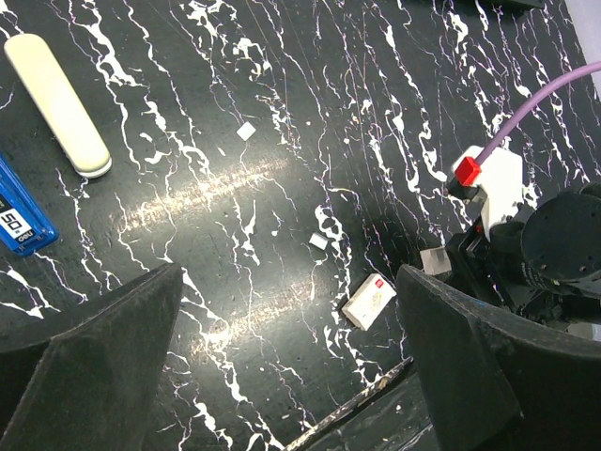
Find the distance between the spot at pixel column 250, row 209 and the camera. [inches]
14.4 inches from the camera.
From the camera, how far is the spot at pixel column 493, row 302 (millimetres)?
Depth: 353 millimetres.
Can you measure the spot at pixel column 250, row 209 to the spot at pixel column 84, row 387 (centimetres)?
I'd say 28.9 centimetres.
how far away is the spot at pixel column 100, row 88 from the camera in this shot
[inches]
It's 12.7 inches away.
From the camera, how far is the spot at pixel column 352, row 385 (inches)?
I'd estimate 15.5 inches.
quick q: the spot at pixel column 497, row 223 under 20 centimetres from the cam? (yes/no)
No
